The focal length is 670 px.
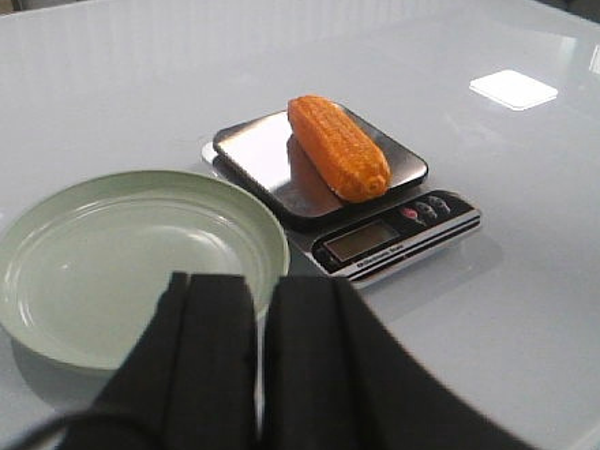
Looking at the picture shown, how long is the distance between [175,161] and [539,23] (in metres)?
0.578

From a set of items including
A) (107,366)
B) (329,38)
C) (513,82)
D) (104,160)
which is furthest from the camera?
(329,38)

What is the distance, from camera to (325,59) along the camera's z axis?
78.3cm

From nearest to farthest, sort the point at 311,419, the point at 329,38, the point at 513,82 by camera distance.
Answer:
1. the point at 311,419
2. the point at 513,82
3. the point at 329,38

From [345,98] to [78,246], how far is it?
13.42 inches

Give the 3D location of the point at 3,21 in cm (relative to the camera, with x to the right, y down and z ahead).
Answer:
(-37.9, -26.0, 82.2)

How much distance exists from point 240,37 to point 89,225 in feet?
1.339

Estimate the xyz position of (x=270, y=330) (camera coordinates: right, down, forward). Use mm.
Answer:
(-4, 16, 102)

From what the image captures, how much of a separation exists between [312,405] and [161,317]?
27mm

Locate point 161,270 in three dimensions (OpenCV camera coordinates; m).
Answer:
(-0.098, 0.032, 0.472)

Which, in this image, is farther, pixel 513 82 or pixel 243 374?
pixel 513 82

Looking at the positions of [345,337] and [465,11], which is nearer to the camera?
[345,337]

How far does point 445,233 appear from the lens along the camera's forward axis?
1.640ft

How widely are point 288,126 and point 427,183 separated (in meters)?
0.131

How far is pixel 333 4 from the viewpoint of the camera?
3.047 feet

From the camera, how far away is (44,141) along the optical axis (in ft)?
1.993

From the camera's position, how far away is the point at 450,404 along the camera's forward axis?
3.11 inches

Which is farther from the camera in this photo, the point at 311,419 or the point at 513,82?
the point at 513,82

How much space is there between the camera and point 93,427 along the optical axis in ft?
0.246

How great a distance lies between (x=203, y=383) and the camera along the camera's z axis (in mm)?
85

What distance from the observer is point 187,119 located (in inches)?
25.71

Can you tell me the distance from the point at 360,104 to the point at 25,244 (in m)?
0.376

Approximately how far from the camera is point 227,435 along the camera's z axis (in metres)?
0.078
